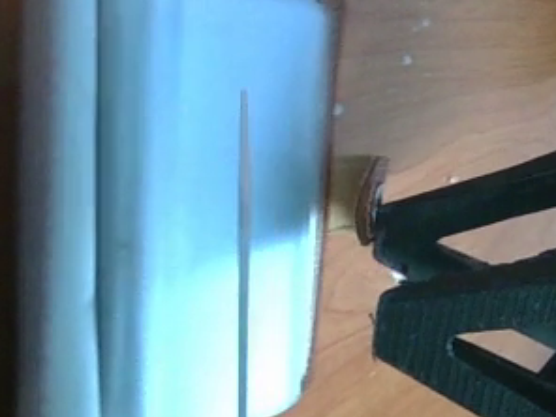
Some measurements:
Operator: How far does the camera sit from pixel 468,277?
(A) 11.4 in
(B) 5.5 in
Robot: B
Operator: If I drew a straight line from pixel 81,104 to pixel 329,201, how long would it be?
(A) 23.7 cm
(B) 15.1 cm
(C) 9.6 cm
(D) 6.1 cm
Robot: C
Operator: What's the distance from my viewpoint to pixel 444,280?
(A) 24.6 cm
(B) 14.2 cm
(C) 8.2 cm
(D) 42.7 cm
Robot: B
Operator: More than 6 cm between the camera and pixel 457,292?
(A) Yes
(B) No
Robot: A
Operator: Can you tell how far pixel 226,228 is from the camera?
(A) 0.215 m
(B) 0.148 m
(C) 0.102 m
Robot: B
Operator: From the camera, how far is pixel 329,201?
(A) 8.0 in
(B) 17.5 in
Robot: A
